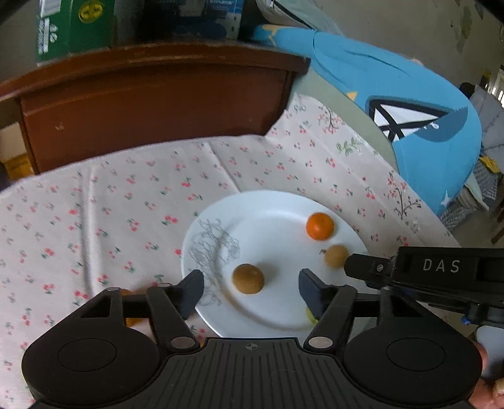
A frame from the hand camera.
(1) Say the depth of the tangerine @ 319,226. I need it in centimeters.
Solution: Close to 25.7 centimeters.
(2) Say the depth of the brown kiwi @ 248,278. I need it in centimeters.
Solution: Close to 20.0 centimeters.
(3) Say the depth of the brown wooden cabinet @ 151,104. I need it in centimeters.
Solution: Close to 29.3 centimeters.
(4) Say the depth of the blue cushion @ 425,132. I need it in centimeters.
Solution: Close to 20.7 centimeters.
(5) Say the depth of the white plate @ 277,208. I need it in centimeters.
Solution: Close to 29.0 centimeters.
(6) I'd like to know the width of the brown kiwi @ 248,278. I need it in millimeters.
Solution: Somewhere near 30 millimeters.
